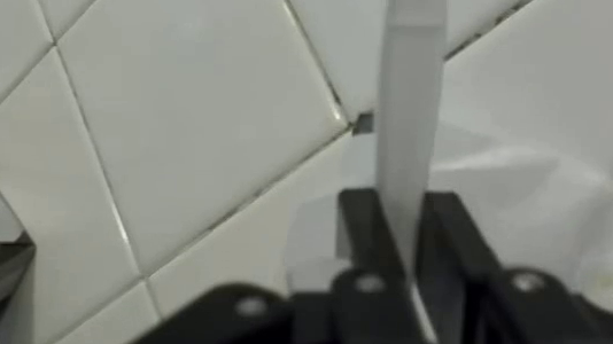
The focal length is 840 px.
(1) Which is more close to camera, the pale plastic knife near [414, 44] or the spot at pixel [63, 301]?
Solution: the pale plastic knife near [414, 44]
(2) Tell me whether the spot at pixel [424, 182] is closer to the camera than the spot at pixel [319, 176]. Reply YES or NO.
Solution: YES
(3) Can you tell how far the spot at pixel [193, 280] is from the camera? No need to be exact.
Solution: 31 centimetres
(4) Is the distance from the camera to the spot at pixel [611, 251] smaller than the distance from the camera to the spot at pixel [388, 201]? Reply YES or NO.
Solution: NO
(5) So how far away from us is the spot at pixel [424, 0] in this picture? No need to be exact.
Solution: 16 centimetres
